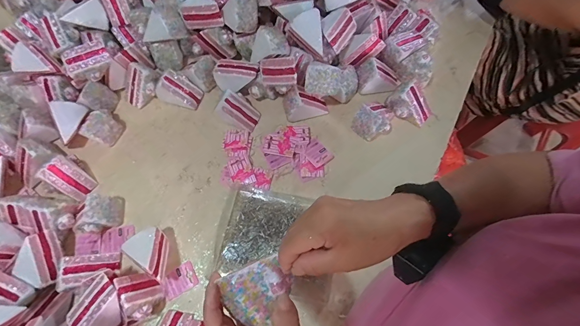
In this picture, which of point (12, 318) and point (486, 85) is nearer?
point (12, 318)

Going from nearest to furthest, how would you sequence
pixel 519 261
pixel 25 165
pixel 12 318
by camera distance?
pixel 519 261 < pixel 12 318 < pixel 25 165

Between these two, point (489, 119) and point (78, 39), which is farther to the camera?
point (489, 119)

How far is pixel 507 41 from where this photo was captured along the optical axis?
3.403 ft

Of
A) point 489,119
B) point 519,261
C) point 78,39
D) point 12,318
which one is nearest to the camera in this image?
point 519,261

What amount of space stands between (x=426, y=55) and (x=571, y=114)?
0.808m

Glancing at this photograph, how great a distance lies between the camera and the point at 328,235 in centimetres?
24.5

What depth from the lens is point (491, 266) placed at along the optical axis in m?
0.265

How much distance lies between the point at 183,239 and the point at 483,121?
1209mm

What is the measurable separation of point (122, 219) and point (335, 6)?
2.142 ft

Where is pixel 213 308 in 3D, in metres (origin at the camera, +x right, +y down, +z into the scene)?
(-0.071, 0.136, 0.284)

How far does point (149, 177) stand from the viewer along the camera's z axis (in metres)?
0.634

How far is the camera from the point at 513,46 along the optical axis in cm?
106.0

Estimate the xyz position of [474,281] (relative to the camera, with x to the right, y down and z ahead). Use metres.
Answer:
(0.162, 0.104, 0.266)

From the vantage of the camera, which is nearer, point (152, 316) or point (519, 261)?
point (519, 261)

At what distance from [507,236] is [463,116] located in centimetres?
124.5

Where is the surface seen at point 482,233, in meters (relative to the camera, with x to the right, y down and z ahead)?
(0.185, 0.068, 0.291)

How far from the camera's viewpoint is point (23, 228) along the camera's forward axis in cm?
56.0

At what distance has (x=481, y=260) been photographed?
0.273 meters

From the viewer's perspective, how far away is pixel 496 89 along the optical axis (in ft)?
3.498

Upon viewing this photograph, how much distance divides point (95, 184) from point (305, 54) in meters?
0.518

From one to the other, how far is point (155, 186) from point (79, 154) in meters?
0.192

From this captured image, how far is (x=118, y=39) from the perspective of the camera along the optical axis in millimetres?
729
